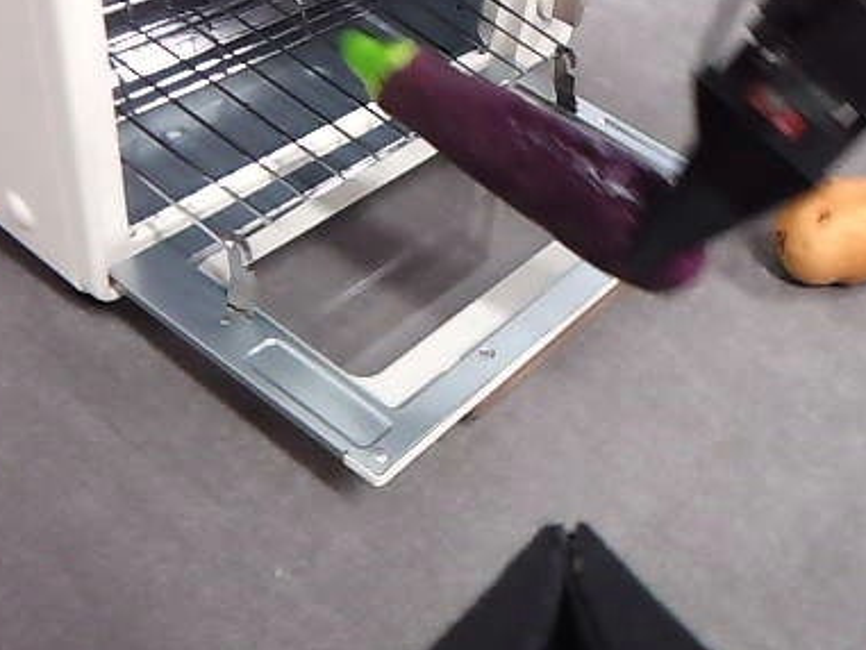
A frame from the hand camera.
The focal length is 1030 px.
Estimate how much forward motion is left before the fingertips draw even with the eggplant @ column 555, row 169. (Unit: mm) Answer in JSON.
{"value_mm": 277}

